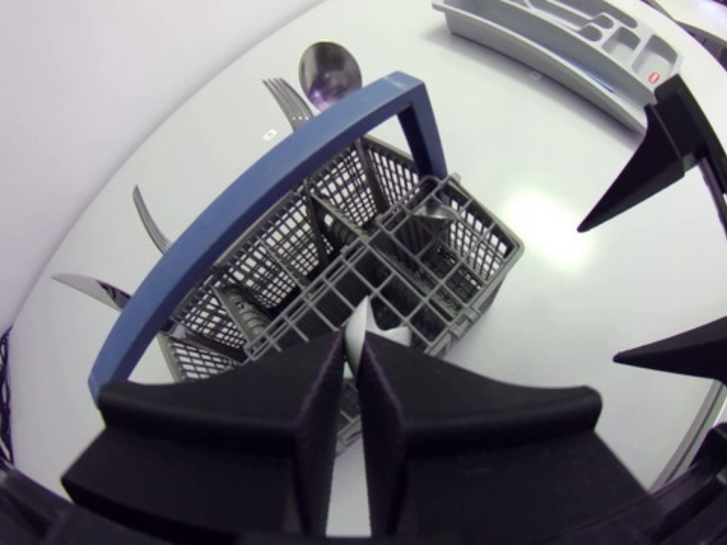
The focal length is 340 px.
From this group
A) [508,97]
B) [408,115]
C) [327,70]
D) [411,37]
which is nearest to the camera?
[408,115]

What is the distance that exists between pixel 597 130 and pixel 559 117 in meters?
0.05

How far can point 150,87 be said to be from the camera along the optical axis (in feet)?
1.56

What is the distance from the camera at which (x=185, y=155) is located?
1.538 feet

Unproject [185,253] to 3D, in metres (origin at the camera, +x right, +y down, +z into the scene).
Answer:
(-0.063, -0.006, 0.110)

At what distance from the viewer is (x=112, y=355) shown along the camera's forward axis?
0.356 feet

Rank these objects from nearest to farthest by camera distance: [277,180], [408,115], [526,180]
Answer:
[277,180] < [408,115] < [526,180]

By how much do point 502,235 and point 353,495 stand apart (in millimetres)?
247

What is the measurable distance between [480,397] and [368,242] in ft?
0.50

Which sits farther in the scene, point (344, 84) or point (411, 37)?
point (411, 37)

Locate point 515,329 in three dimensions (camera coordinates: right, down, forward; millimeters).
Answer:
(134, 51, 279)

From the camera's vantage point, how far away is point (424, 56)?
42.1 cm

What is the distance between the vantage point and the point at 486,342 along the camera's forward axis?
281 mm

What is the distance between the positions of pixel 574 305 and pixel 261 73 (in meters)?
0.57

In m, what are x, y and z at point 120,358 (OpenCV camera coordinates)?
(-0.094, 0.036, 0.107)

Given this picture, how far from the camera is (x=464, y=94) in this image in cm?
38.0

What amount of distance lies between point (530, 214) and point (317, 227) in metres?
0.21

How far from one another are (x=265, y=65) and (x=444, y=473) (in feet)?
2.08

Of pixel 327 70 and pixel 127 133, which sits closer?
pixel 327 70

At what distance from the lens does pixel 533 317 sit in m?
0.28

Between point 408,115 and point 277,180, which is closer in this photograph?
point 277,180

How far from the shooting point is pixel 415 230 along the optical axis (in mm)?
199

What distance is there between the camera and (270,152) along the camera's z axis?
0.387 feet
